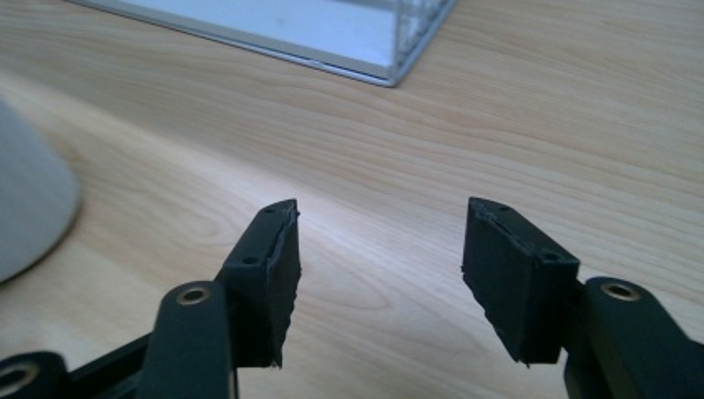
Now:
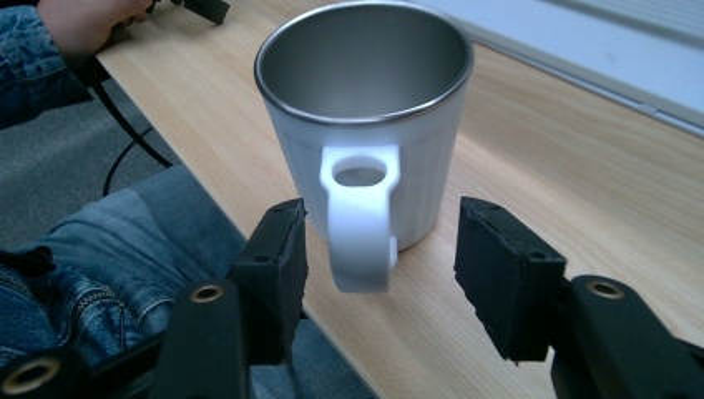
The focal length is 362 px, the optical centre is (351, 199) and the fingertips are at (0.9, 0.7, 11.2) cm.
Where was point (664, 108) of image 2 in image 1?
[327, 60]
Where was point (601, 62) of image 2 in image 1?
[273, 27]
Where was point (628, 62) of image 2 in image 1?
[297, 23]
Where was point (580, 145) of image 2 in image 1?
[254, 110]
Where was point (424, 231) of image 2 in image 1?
[51, 241]
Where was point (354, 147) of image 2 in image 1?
out of view
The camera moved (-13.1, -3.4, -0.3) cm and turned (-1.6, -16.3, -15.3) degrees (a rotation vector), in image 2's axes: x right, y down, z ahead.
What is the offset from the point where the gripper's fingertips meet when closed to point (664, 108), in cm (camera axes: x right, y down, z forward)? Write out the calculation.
Match in image 1: (327, 60)
Lens distortion: small
With the camera's turn undone = (327, 60) rotated by (1.6, 16.3, 15.3) degrees = (472, 56)
Disparity in x = 472 - 664 = -192 px
Pixels from centre = 472 - 351 = 121 px
Depth = (focal length * move right - pixels from centre * move ahead) / disparity = (362 * (-13.1) - 121 * (-0.3)) / (-192) = (-4742.2 - (-36.3)) / (-192) = -4705.9 / (-192) = 24.5 cm
Right of the camera: about 21.4 cm
Down from the camera: about -6.2 cm
Offset = (right, down, depth) - fingertips = (21.4, -6.2, 24.5) - (0.9, 0.7, 11.2) = (20.5, -6.9, 13.3) cm
Between the fingers? no
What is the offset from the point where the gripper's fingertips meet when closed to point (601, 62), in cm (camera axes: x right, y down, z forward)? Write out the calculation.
Match in image 1: (273, 27)
Lens distortion: small
With the camera's turn undone = (273, 27) rotated by (1.6, 16.3, 15.3) degrees = (426, 14)
Disparity in x = 426 - 601 = -175 px
Pixels from centre = 426 - 351 = 75 px
Depth = (focal length * move right - pixels from centre * move ahead) / disparity = (362 * (-13.1) - 75 * (-0.3)) / (-175) = (-4742.2 - (-22.5)) / (-175) = -4719.7 / (-175) = 27.0 cm
Right of the camera: about 18.9 cm
Down from the camera: about -10.3 cm
Offset = (right, down, depth) - fingertips = (18.9, -10.3, 27.0) - (0.9, 0.7, 11.2) = (18.0, -11.0, 15.8) cm
Between the fingers? no
